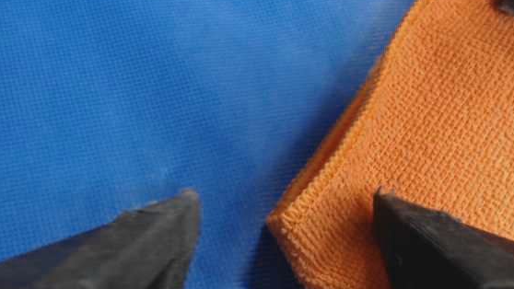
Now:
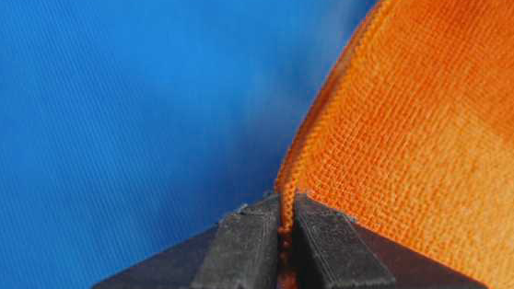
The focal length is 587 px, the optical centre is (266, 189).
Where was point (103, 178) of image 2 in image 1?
[99, 119]
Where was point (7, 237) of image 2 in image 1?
out of view
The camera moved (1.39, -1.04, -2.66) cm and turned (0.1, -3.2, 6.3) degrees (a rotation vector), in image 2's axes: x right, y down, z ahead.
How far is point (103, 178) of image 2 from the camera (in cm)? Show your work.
Match in image 1: (99, 119)
Lens distortion: small
Corrected for the turn = (99, 119) rotated by (-0.1, 3.2, -6.3) degrees = (127, 138)
Shift in y = 138 − 178 = -40 px
Pixels from centre = 138 − 189 = -51 px
Depth = (focal length × move down − pixels from centre × move ahead) / shift = (587 × (-1.04) − (-51) × (-2.66)) / (-40) = (-610.48 − 135.66) / (-40) = -746.14 / (-40) = 18.7 cm
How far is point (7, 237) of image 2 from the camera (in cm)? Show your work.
Match in image 1: out of view, so can't triangulate
Estimated depth ≈ 18.2 cm
